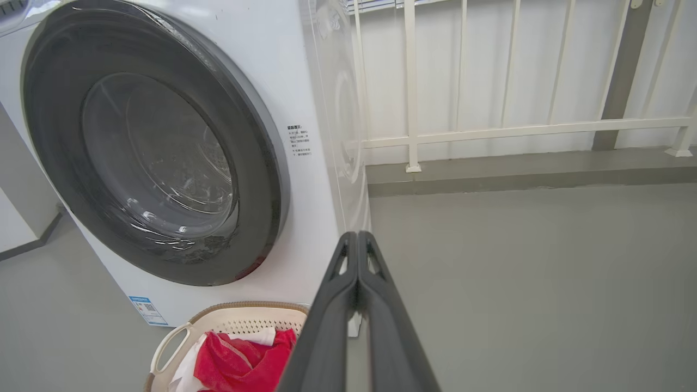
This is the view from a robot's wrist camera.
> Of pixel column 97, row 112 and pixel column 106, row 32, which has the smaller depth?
pixel column 106, row 32
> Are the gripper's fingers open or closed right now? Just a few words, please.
Closed, tips together
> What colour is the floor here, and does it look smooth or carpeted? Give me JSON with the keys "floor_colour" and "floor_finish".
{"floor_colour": "grey", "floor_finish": "smooth"}
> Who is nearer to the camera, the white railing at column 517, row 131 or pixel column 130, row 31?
pixel column 130, row 31
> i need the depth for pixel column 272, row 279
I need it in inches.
21.5 inches
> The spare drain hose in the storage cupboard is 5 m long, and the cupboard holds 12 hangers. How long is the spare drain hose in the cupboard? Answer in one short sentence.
The spare drain hose is 5 m long.
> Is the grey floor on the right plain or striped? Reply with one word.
Plain
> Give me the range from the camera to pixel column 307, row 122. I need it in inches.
15.4 inches
